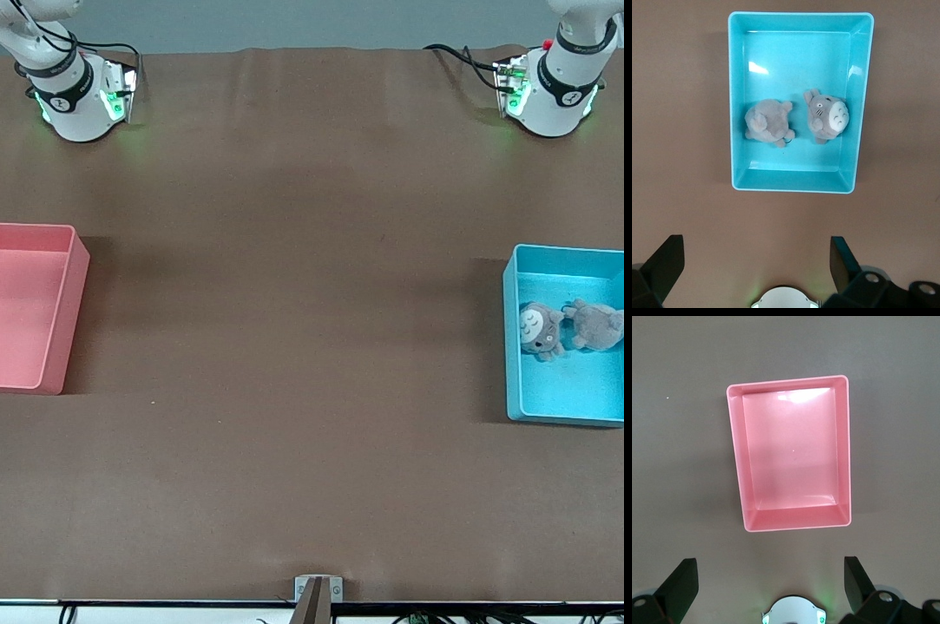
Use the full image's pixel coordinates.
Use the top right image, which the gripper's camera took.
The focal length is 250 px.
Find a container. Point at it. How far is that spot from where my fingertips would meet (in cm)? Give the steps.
Where the fingertips would meet: pixel (757, 250), depth ≈ 16.4 cm
Container: pixel (739, 96), depth ≈ 50.7 cm
Ahead = object depth − fingertip depth = 50.7 − 16.4 = 34.3 cm
Right of the fingertips ≈ -5.7 cm
Down from the fingertips ≈ -18.5 cm
Total distance = √(ahead² + right² + down²) = √(34.3² + (-5.7)² + (-18.5)²) = 39.4 cm
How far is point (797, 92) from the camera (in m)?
0.542
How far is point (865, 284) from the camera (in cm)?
10.2
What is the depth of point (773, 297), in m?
0.661
